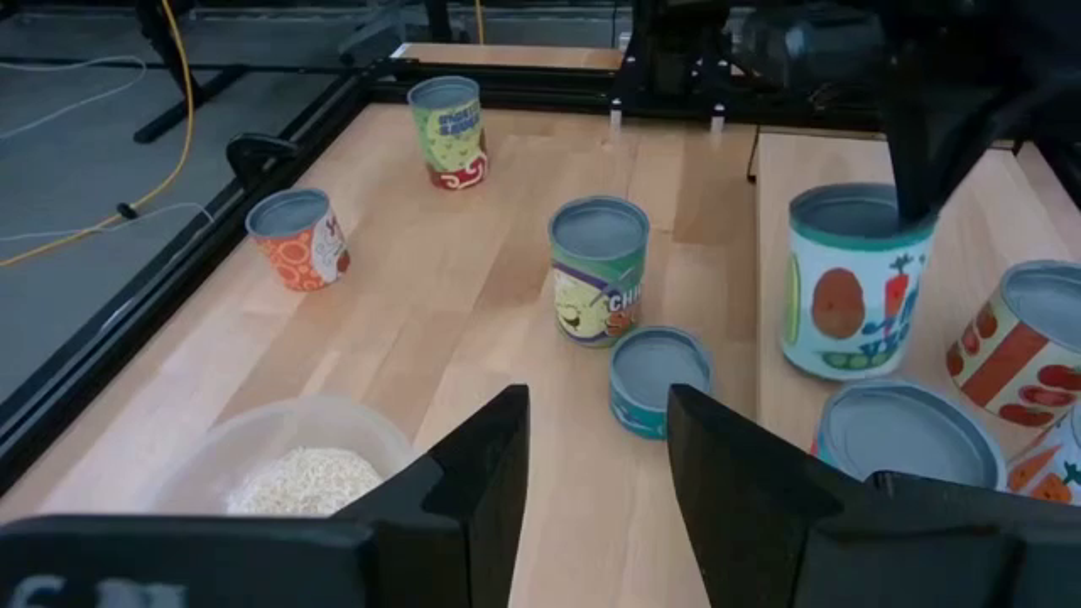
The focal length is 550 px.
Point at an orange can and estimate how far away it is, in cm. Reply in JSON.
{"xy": [294, 228], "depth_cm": 43.0}
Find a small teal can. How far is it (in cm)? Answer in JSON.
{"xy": [662, 360], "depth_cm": 34.3}
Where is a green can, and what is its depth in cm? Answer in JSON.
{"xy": [598, 227], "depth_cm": 35.5}
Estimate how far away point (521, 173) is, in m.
0.546
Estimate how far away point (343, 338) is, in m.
0.411
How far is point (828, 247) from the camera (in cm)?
25.7
